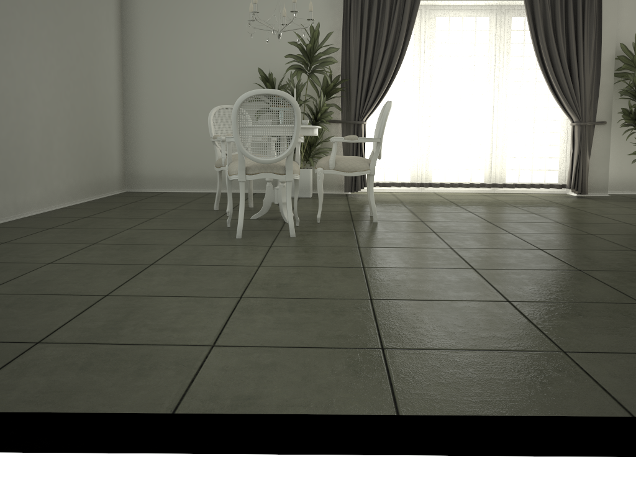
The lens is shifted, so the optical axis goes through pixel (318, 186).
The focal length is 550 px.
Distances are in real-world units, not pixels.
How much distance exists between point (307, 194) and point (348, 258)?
3446mm

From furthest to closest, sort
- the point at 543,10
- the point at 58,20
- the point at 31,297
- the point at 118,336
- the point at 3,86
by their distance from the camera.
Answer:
the point at 543,10 > the point at 58,20 > the point at 3,86 > the point at 31,297 > the point at 118,336

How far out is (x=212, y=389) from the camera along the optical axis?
5.14 ft

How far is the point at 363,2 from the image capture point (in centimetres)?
689

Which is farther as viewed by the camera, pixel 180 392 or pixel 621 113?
pixel 621 113

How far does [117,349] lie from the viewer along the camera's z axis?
186cm

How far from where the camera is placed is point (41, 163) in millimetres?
5249

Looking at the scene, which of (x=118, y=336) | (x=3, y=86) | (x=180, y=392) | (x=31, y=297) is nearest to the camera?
(x=180, y=392)

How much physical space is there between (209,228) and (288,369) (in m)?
2.77

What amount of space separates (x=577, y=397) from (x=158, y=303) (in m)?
1.65

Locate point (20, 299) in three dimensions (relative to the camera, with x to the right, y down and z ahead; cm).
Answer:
(-132, 50, 243)

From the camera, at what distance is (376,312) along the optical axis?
2.27m

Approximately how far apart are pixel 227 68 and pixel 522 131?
3923 mm

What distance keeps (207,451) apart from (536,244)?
2.99 m

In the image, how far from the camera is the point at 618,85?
7.37m

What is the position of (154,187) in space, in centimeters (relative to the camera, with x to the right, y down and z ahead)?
(-219, 2, 736)

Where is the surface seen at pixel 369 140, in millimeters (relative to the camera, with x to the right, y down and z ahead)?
(440, -395, 4651)

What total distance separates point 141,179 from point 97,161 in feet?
2.98

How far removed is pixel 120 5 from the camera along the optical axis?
7143mm

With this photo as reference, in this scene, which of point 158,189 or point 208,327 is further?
point 158,189

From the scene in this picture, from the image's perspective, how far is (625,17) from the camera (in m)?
7.29

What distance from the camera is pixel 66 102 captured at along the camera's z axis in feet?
18.8
